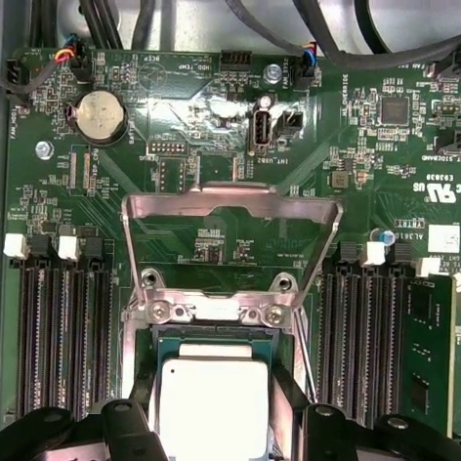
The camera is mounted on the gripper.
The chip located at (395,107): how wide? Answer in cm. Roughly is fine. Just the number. 1
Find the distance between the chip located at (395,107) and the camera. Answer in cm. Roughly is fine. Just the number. 16
